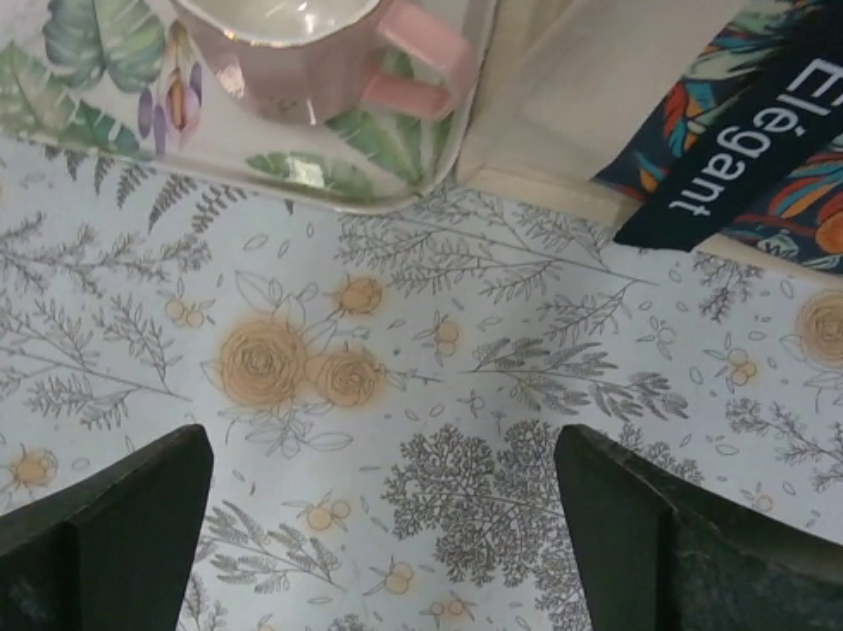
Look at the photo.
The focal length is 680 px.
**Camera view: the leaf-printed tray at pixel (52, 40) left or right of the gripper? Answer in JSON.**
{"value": "left"}

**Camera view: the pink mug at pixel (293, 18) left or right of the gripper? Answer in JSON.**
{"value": "left"}

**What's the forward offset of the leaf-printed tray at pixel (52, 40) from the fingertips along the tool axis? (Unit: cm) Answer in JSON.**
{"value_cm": 23.4}

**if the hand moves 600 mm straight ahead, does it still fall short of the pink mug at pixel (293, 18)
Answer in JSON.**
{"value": false}

